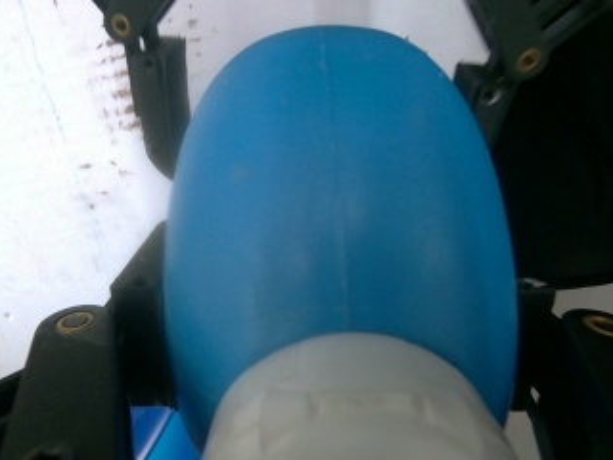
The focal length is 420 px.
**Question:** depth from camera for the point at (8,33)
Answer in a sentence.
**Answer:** From where the picture was taken, the point at (8,33) is about 27.2 cm away.

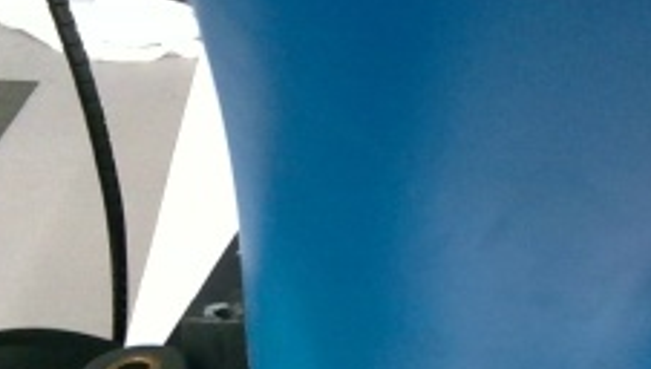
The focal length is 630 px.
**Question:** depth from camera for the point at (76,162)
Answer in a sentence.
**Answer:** From where the picture was taken, the point at (76,162) is about 141.6 cm away.

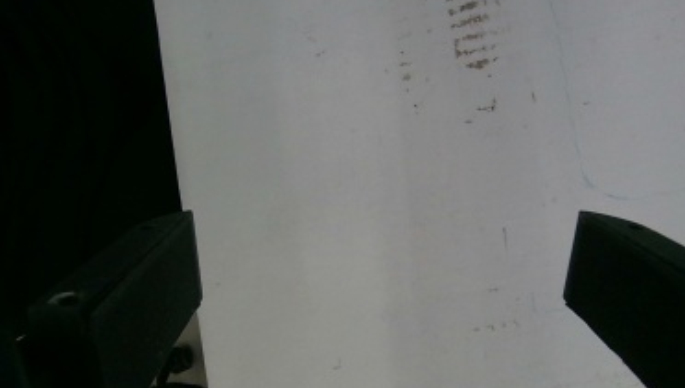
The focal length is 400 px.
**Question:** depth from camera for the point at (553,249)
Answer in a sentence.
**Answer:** From where the picture was taken, the point at (553,249) is about 29.2 cm away.

